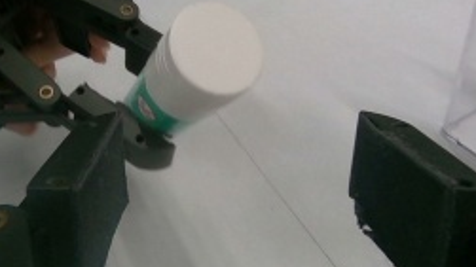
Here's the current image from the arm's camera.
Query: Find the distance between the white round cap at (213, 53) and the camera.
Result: 10.4 cm.
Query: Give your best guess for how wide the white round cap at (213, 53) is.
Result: 3.2 cm.
